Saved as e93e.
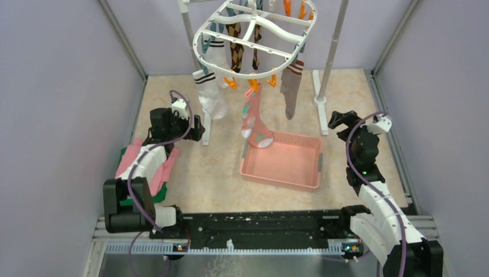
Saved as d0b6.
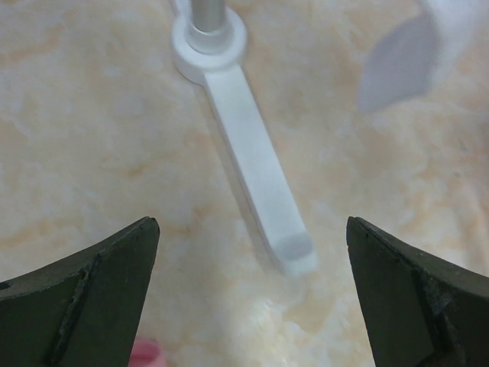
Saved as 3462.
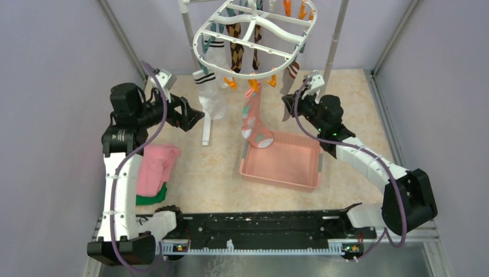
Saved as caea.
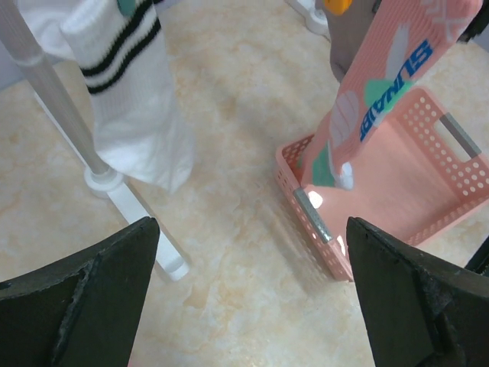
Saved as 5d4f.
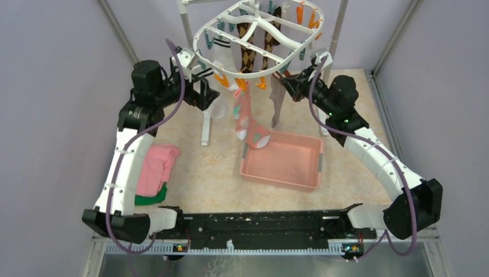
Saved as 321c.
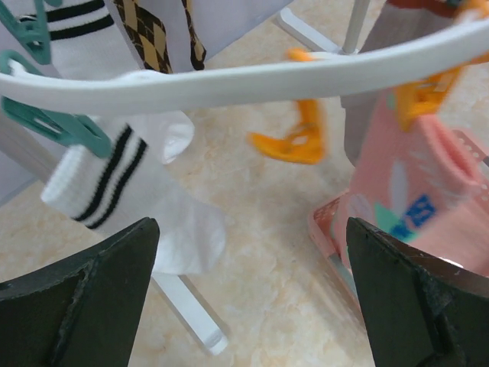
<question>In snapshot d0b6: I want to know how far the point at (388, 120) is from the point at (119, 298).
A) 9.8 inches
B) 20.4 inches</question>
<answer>A)</answer>
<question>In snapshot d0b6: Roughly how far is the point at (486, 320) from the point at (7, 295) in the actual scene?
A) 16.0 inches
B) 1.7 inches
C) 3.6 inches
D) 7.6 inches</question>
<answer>C)</answer>
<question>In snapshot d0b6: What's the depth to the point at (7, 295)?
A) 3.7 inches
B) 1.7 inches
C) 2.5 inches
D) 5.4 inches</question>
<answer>C)</answer>
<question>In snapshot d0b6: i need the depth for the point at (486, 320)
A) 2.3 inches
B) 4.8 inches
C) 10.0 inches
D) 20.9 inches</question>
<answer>A)</answer>
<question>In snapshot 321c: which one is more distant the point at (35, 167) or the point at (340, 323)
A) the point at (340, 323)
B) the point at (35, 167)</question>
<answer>A)</answer>
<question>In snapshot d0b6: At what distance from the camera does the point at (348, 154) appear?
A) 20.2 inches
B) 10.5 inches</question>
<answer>B)</answer>
